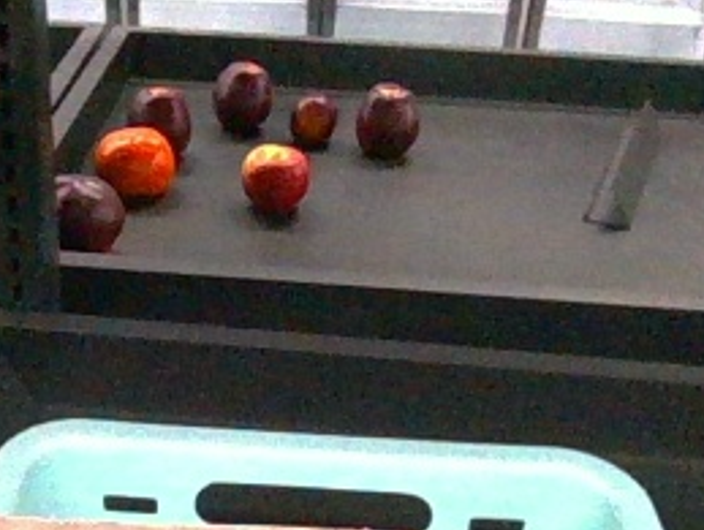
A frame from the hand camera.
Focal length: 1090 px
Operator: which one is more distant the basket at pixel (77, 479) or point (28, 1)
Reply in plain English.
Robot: It's point (28, 1).
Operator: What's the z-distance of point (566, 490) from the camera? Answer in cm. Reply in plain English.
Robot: About 47.5 centimeters.
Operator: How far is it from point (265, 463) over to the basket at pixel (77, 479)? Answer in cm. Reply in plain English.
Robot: Looks like 8.4 centimeters.
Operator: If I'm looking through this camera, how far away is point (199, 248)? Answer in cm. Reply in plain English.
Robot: Approximately 112.9 centimeters.
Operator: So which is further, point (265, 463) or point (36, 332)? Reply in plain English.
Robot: Probably point (36, 332).
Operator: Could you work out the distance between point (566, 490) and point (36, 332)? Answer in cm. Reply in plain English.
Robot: Estimated: 45.7 centimeters.
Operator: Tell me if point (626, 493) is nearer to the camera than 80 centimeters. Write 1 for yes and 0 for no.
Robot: 1
